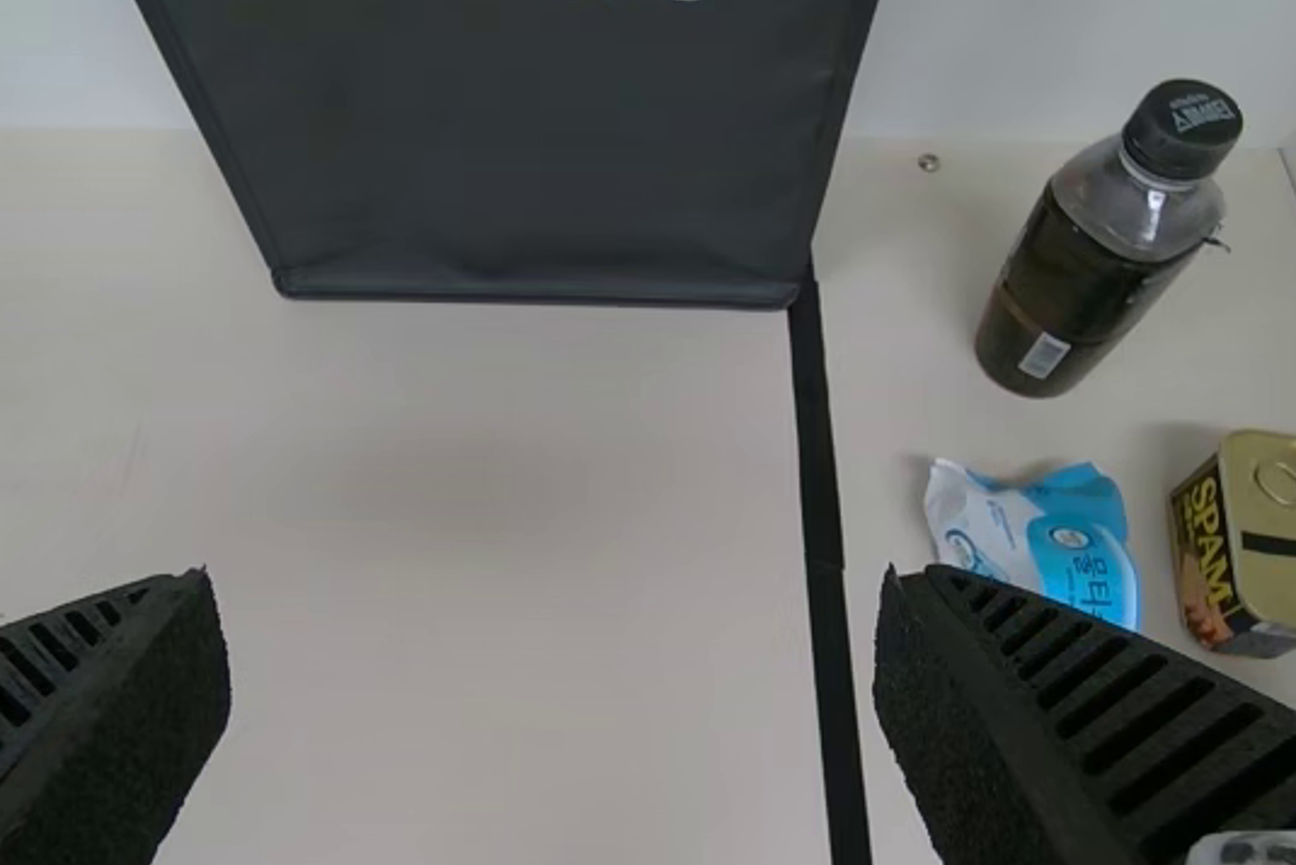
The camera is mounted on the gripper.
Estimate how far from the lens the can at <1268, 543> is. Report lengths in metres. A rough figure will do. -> about 0.44 m
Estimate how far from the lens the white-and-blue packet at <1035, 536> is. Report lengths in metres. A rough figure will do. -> about 0.43 m
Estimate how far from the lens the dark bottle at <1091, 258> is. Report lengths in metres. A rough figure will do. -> about 0.43 m
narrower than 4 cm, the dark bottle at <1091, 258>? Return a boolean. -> false
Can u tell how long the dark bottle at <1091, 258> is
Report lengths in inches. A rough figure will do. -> about 7 in
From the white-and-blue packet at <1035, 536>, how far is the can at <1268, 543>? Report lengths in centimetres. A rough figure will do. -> about 12 cm
